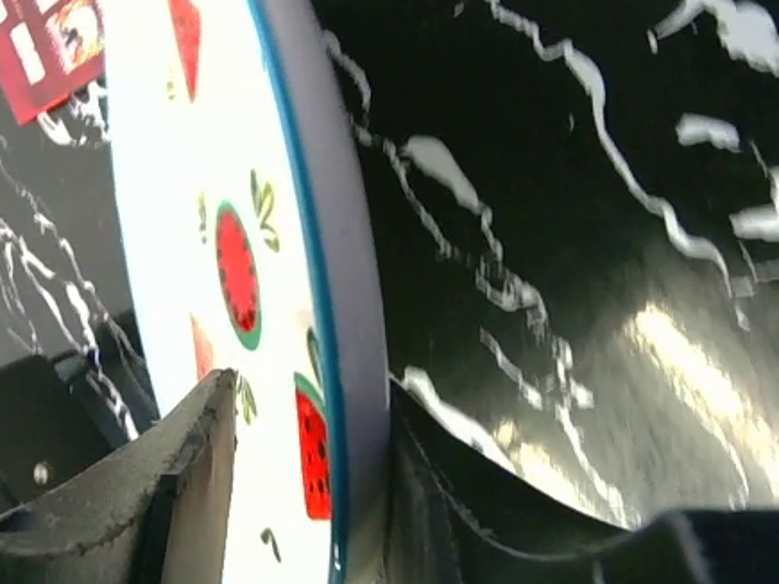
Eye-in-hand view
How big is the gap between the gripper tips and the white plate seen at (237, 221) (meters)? roughly 0.067 m
